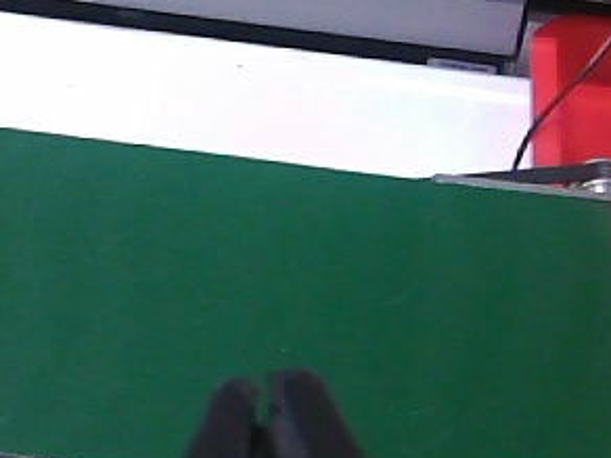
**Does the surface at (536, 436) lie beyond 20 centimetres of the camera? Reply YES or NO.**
YES

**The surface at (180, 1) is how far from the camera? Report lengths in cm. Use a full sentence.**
In this image, the depth of the surface at (180, 1) is roughly 59.0 centimetres.

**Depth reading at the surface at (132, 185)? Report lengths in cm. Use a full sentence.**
Seen from the camera, the surface at (132, 185) lies at a depth of 39.2 centimetres.

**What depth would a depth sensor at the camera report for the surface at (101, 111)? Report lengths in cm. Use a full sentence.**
The z-distance from the camera to the surface at (101, 111) is 54.6 centimetres.

